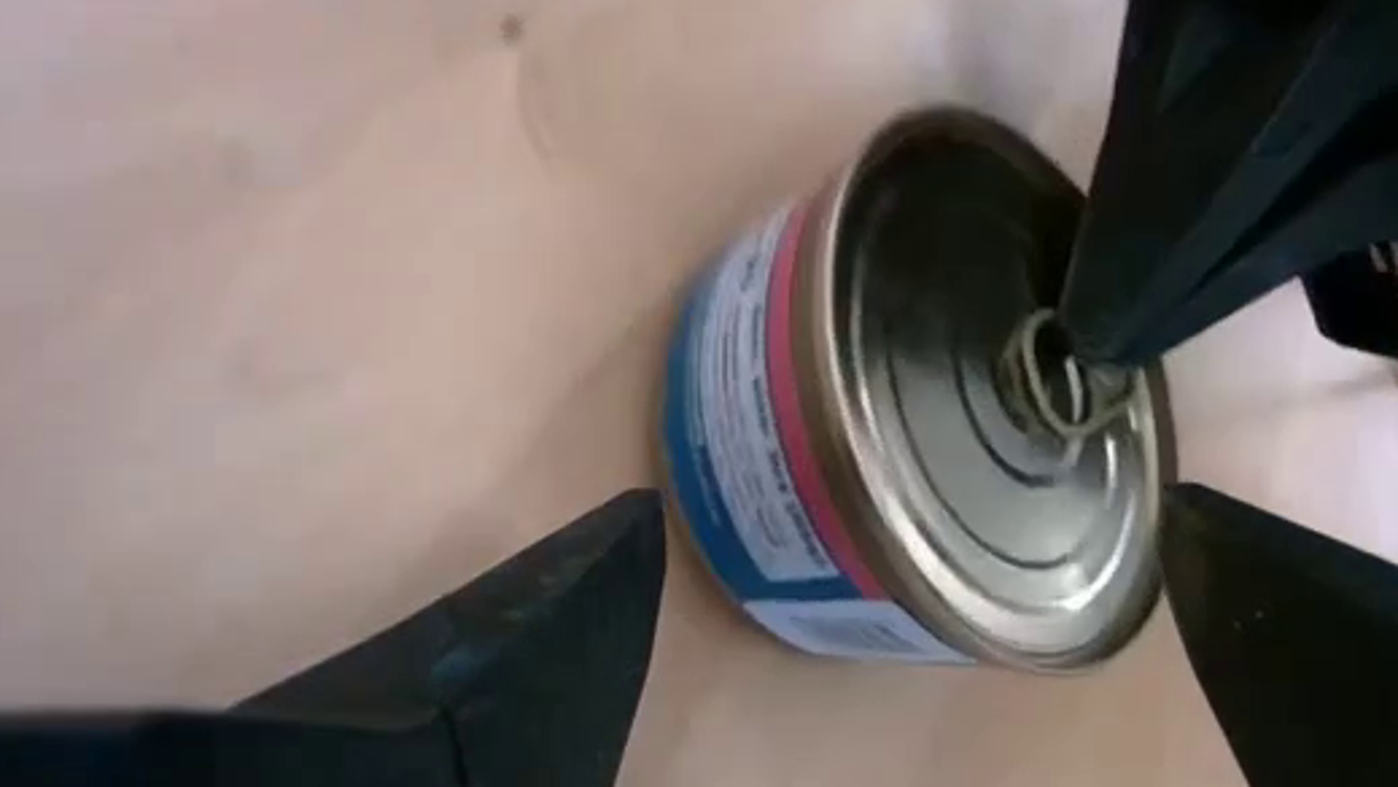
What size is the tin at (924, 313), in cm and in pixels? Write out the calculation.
Real span ≈ 8.6 cm
Endpoints: (904, 659), (937, 107)
Span in pixels = √((937 − 904)² + (659 − 107)²) = 553 px
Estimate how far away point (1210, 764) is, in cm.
22.3
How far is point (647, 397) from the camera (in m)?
0.142
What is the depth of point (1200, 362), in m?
0.268
